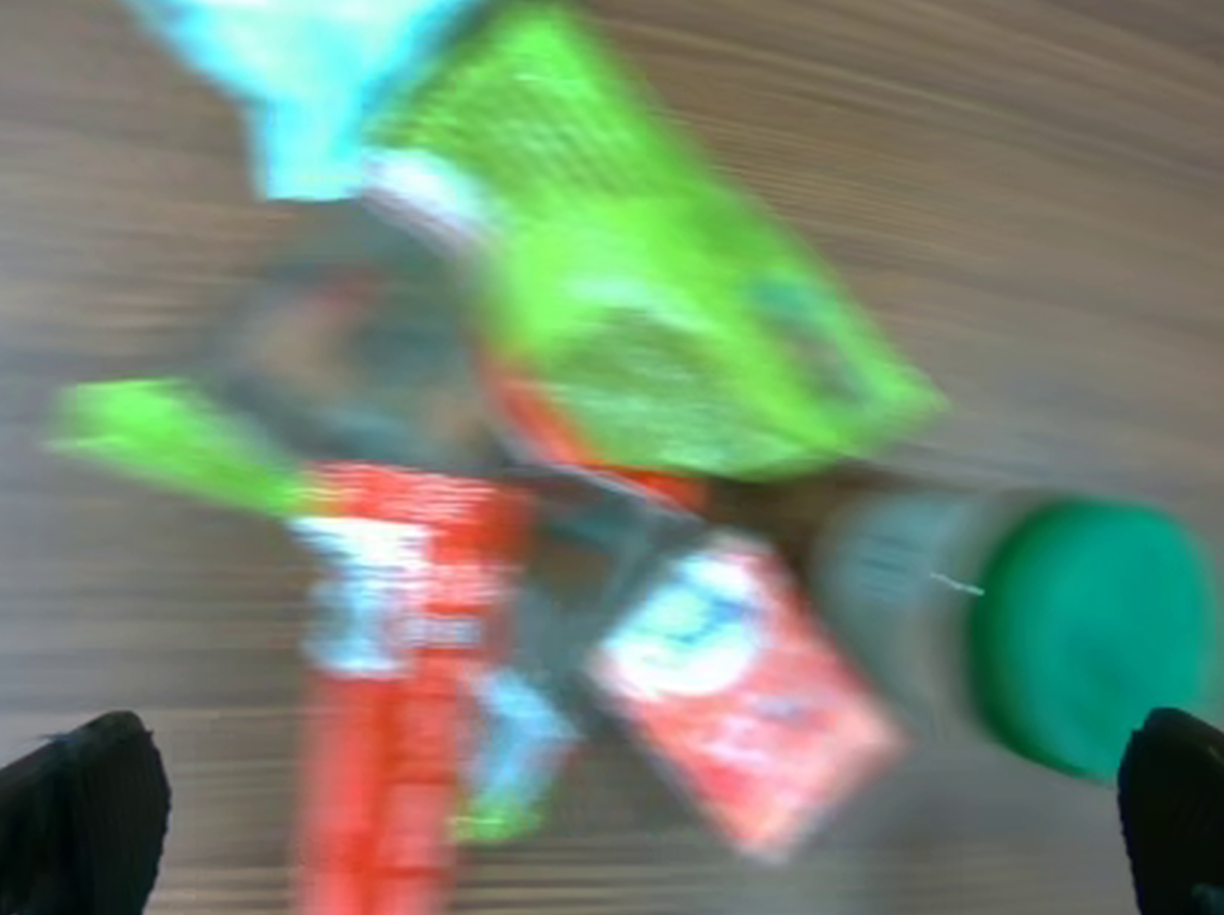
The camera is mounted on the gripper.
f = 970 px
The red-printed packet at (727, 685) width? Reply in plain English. For the red-printed packet at (727, 685), the width is 5.3 centimetres.
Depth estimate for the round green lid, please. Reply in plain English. The round green lid sits 21.6 centimetres from the camera.
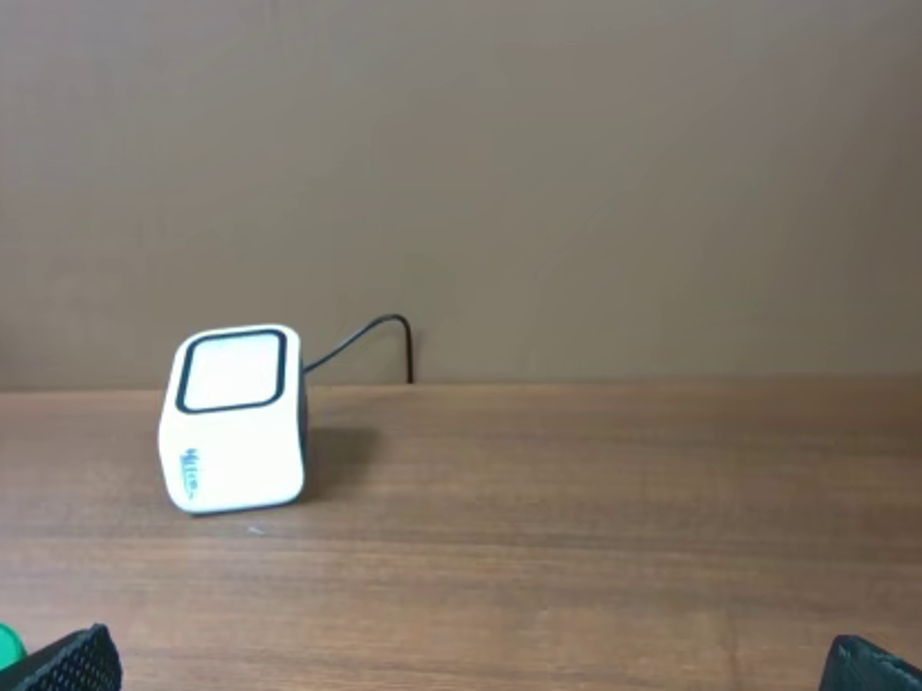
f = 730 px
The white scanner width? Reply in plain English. For the white scanner, the width is 9.2 centimetres.
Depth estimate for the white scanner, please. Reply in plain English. The white scanner sits 46.7 centimetres from the camera.
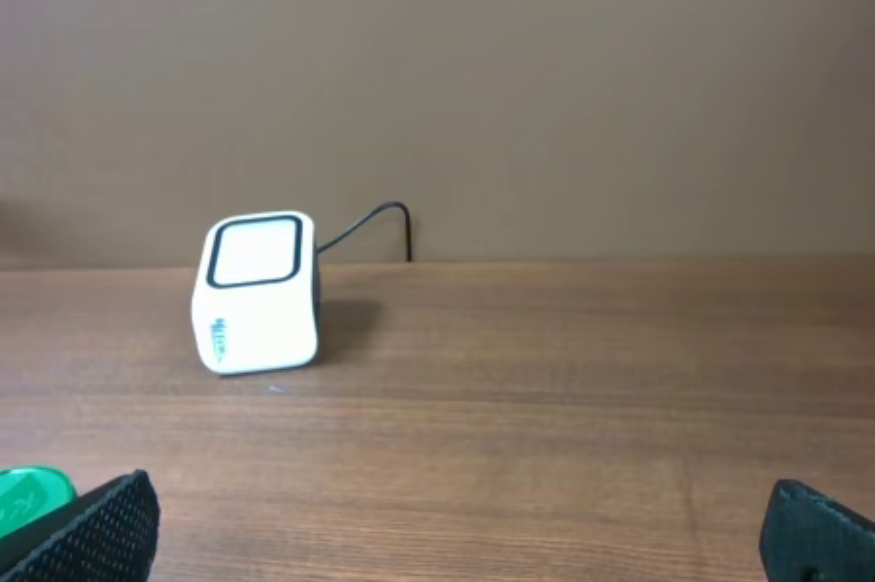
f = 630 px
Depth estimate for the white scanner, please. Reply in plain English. The white scanner sits 46.7 centimetres from the camera.
